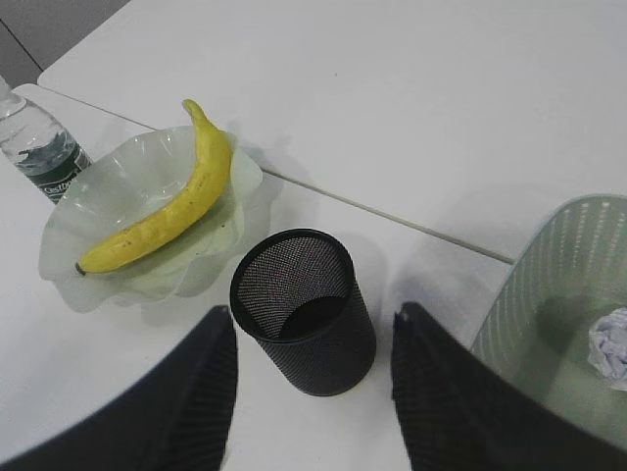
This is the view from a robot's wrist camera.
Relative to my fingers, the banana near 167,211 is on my left.
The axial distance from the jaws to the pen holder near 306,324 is 22.4 cm.
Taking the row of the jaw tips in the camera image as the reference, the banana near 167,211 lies above it.
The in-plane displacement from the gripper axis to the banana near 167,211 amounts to 13.5 cm to the left and 11.6 cm down.
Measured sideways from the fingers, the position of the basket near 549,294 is 17.6 cm to the right.
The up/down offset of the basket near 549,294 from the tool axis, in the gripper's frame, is 12.4 cm down.
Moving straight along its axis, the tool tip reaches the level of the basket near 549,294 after 19.3 cm.
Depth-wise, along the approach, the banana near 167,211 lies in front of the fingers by 33.5 cm.
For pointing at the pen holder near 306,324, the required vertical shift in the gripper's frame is down.
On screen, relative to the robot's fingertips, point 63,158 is higher.
